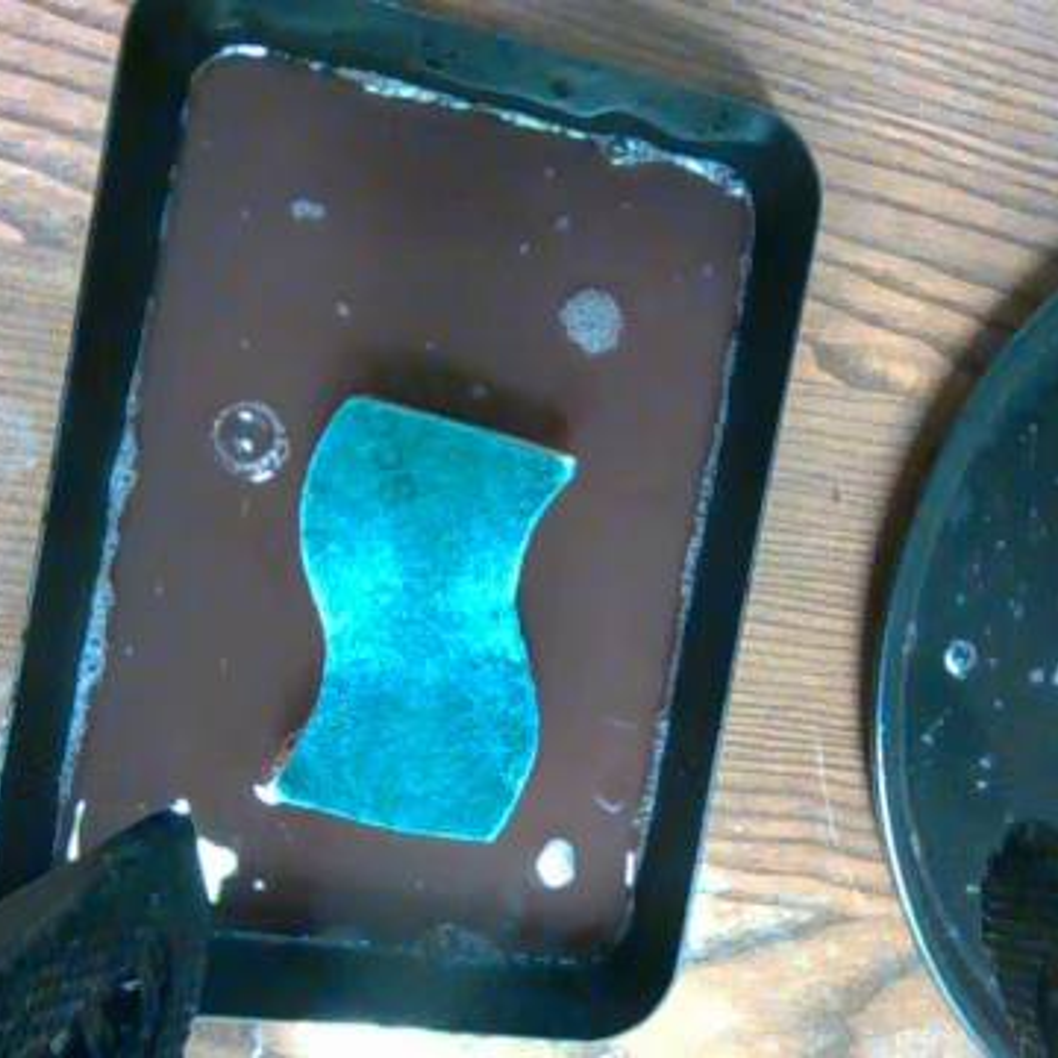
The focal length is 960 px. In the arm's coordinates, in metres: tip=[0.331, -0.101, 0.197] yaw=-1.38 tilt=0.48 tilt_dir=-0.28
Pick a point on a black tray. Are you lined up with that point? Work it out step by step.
Black tray: at (274, 980)
Where the gripper would land: (447, 627)
Offset right in the picture ~ -0.049 m
Offset up in the picture ~ -0.106 m
Picture right, in the arm's axes = (cos(yaw), sin(yaw)) = (cos(-1.38), sin(-1.38)) = (0.190, -0.982)
Picture up, in the arm's axes = (-sin(yaw), cos(yaw)) = (0.982, 0.190)
Move = offset right * picture right + offset up * picture up = -0.049 * (0.190, -0.982) + (-0.106) * (0.982, 0.190) = (-0.113, 0.028) m
New position = tip + move = (0.331, -0.101) + (-0.113, 0.028) = (0.218, -0.073) m
Distance to move = sqrt((-0.113)**2 + 0.028**2) = 0.116 m
Lined up (within 0.02 m)? 0.116 >= 0.02, so no
